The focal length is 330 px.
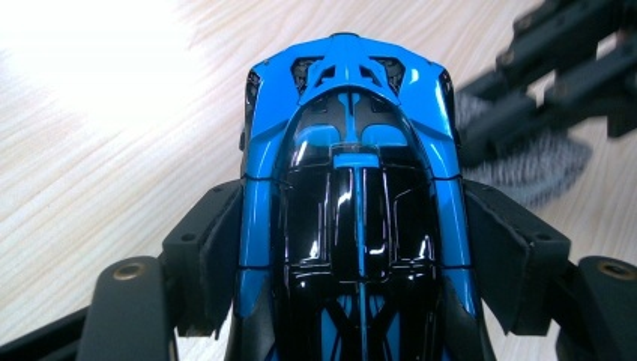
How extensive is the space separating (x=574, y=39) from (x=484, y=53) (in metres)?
0.186

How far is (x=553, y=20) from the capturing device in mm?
140

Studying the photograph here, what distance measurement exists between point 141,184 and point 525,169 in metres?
0.217

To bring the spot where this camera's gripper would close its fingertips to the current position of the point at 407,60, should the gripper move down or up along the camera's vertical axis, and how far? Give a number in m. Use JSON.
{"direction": "up", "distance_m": 0.044}

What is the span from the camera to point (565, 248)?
0.062 metres

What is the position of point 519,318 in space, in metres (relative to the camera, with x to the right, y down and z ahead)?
(0.041, 0.028, 0.066)

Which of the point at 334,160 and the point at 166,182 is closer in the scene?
the point at 334,160

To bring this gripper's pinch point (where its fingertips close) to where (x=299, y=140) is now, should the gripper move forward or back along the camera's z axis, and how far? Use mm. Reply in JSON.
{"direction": "back", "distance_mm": 25}

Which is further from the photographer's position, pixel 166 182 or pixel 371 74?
pixel 166 182

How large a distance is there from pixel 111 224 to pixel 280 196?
164mm

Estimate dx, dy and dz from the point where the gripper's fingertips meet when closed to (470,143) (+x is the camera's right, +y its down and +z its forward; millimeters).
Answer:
(52, -22, 17)

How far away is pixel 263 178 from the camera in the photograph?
87 mm

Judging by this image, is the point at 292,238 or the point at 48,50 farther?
the point at 48,50

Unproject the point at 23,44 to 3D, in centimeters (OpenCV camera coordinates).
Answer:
(-24.4, -11.2, 26.7)

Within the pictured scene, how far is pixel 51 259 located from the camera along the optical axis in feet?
0.610

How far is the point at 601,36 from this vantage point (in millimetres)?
140

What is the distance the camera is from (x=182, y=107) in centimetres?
24.7

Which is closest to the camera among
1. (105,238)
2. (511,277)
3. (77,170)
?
(511,277)

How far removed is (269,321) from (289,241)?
0.019 metres

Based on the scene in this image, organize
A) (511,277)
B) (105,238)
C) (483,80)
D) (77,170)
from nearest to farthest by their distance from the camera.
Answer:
(511,277) < (483,80) < (105,238) < (77,170)

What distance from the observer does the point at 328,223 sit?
0.268 feet

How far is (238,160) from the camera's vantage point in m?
0.228

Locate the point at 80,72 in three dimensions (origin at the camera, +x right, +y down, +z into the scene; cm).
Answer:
(-19.0, -8.6, 25.7)

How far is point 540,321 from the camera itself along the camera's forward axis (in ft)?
0.216

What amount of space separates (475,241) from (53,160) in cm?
25.8

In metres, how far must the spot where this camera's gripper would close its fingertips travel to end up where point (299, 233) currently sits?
0.035
